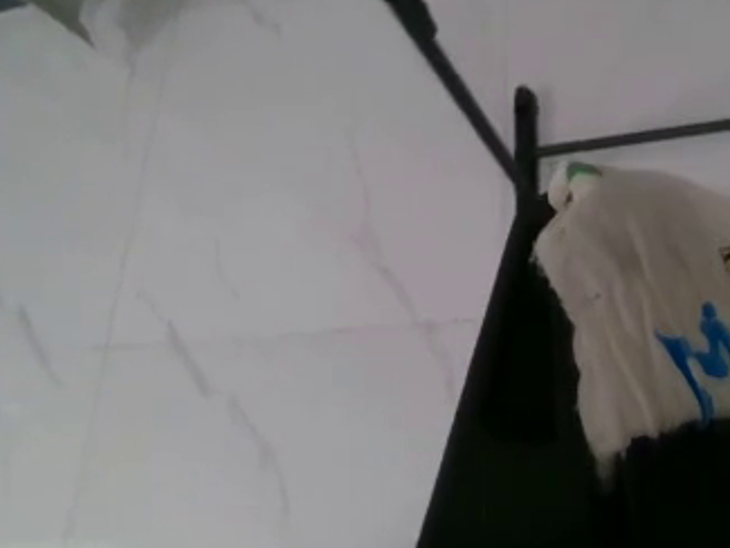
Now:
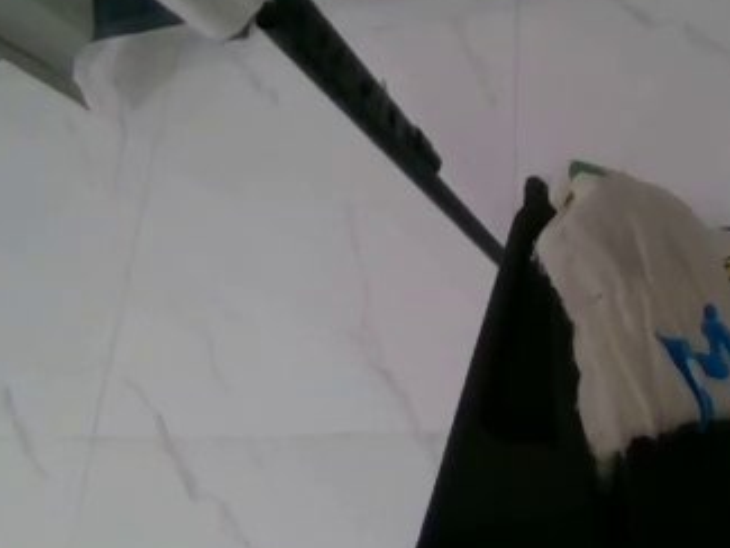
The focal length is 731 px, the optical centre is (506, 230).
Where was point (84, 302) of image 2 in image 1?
[96, 225]
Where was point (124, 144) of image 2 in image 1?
[133, 81]
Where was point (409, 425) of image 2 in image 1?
[409, 317]
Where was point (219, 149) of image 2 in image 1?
[224, 80]
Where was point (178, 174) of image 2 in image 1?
[185, 104]
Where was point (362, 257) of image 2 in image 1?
[363, 169]
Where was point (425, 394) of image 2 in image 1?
[423, 288]
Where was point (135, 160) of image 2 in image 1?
[144, 94]
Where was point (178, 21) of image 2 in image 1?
out of view
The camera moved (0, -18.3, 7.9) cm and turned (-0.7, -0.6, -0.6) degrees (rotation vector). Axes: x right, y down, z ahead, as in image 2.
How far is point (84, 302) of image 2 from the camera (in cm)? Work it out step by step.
Same point in image 1: (96, 225)
Lens distortion: small
With the camera's turn undone = (96, 225) rotated by (0.7, 0.6, 0.6) degrees = (106, 212)
Disparity in y = 212 - 302 = -90 px
Pixels from centre = 212 - 230 = -18 px
Depth = (focal length * move down - pixels from centre * move ahead) / disparity = (731 * (-18.3) - (-18) * 7.9) / (-90) = (-13377.3 - (-142.2)) / (-90) = -13235.1 / (-90) = 147.1 cm
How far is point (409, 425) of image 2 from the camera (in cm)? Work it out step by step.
Same point in image 1: (409, 317)
Lens distortion: small
With the camera's turn undone = (409, 317) rotated by (0.7, 0.6, 0.6) degrees = (416, 307)
Disparity in y = 307 - 425 = -118 px
Pixels from centre = 307 - 230 = 77 px
Depth = (focal length * move down - pixels from centre * move ahead) / disparity = (731 * (-18.3) - 77 * 7.9) / (-118) = (-13377.3 - 608.3) / (-118) = -13985.6 / (-118) = 118.5 cm
